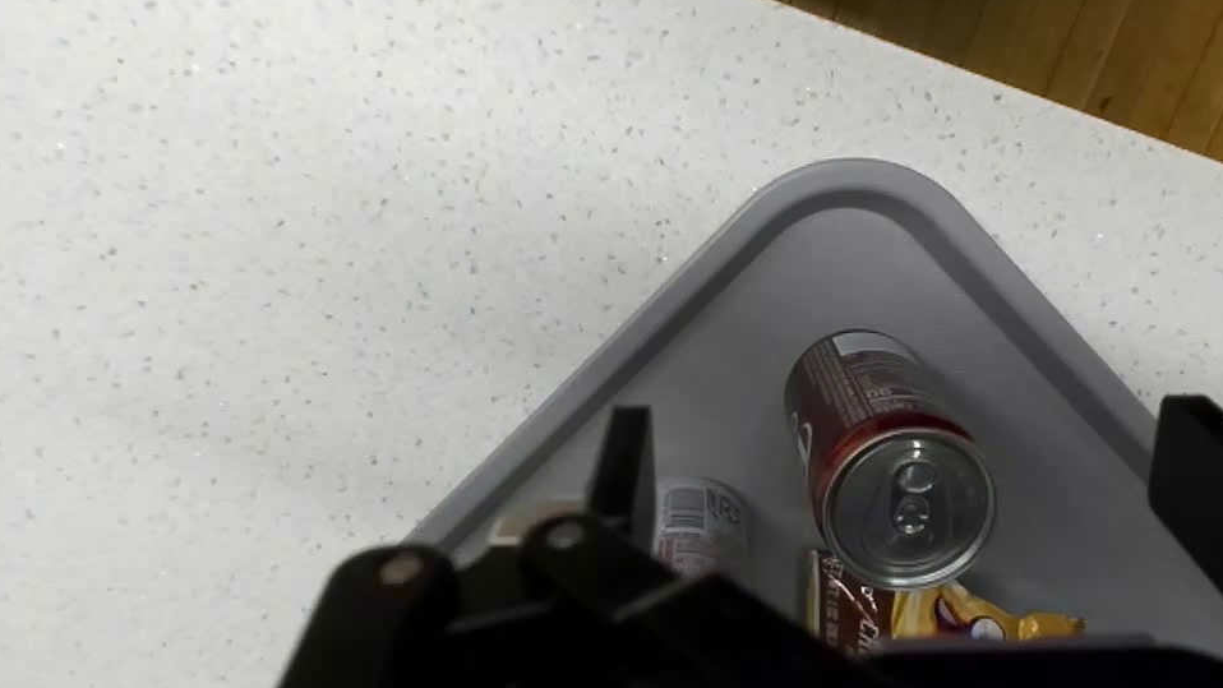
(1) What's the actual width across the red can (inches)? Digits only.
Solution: 2.0
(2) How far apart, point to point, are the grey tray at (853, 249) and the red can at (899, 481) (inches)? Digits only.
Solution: 4.5
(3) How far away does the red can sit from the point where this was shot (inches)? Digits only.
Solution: 11.0
